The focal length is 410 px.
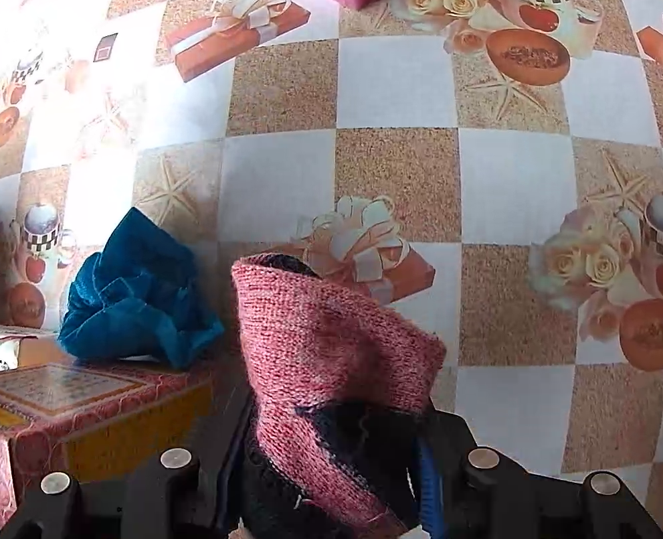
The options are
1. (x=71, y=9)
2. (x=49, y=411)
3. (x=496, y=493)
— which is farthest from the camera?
(x=71, y=9)

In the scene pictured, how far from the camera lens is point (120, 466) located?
0.122m

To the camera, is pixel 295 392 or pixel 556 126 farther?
pixel 556 126

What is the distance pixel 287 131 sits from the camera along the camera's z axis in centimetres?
22.2

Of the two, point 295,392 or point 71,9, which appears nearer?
point 295,392

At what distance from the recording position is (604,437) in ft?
0.589

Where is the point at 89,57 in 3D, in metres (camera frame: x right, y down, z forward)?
(-0.194, -0.170, 0.257)

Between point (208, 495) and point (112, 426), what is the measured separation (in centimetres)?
7.9

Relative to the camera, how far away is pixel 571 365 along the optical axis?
18.7 centimetres

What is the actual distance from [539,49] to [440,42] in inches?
2.40

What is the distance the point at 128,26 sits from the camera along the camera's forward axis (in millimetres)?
252

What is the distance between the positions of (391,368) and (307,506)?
0.034 m

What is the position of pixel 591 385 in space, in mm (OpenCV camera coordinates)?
(140, 62, 184)

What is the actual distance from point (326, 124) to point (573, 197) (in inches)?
5.54

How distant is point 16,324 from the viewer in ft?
0.844

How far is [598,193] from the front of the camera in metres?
0.188

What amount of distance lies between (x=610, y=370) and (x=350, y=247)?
0.521 feet

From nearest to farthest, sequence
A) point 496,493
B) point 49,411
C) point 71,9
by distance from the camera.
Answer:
point 496,493, point 49,411, point 71,9

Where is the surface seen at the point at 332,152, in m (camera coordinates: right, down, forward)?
(0.000, -0.063, 0.216)

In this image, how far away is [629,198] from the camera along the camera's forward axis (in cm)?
18.3

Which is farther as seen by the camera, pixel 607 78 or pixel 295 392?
pixel 607 78

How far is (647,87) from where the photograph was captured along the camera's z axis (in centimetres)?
18.2

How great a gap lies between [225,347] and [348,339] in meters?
0.156
